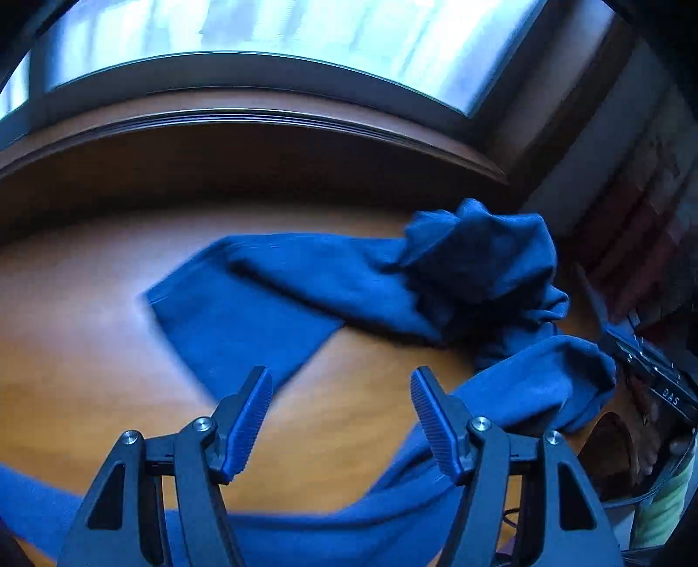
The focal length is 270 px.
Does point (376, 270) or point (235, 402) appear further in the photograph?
point (376, 270)

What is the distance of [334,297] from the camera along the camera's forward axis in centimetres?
23.5

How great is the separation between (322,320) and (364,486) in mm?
145

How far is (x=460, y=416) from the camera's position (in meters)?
0.073

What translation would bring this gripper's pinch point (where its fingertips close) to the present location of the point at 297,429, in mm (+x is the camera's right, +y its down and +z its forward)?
(-34, 64, 50)

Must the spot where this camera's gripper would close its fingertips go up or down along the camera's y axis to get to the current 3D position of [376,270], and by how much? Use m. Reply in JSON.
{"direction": "up", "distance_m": 0.061}

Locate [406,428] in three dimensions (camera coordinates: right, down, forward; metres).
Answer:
(0.054, 0.112, 0.204)

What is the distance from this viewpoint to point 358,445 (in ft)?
0.614

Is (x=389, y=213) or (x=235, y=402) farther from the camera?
(x=389, y=213)

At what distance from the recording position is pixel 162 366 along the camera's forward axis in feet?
0.555

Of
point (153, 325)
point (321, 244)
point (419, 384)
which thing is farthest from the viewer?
point (321, 244)

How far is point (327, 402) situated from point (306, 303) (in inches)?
3.41

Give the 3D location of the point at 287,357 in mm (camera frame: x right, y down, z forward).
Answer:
(-44, 48, 205)

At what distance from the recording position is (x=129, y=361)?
160mm

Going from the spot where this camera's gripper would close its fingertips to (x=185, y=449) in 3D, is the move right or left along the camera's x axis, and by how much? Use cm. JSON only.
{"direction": "left", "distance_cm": 4.1}

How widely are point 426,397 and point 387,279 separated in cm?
18.2

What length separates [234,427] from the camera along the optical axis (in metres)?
0.068

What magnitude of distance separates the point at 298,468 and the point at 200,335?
12.6 centimetres

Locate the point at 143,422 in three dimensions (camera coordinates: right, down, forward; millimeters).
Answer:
(-148, 94, 142)

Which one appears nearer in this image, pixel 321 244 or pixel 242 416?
pixel 242 416

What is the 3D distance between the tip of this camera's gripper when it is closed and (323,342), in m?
0.096

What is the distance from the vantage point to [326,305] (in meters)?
0.234

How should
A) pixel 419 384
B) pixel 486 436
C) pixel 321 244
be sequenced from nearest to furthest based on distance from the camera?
pixel 486 436, pixel 419 384, pixel 321 244

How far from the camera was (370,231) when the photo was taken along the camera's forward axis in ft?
1.025

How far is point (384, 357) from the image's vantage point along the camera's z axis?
0.235 metres

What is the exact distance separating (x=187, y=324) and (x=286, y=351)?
85 millimetres

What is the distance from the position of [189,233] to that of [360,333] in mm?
193
